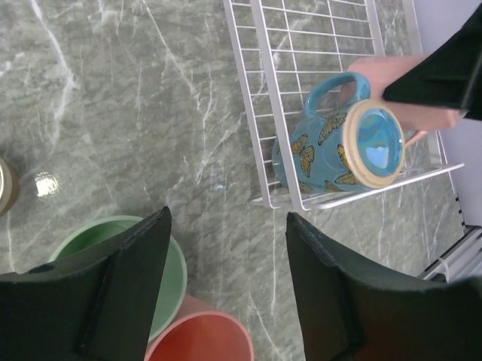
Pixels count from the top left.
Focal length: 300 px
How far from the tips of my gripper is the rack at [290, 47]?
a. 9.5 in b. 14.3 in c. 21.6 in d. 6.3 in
b. 14.3 in
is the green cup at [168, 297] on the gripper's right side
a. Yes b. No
b. No
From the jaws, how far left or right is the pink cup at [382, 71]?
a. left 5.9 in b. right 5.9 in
b. right 5.9 in
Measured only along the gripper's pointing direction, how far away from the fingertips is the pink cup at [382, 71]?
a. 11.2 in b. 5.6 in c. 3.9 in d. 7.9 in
d. 7.9 in
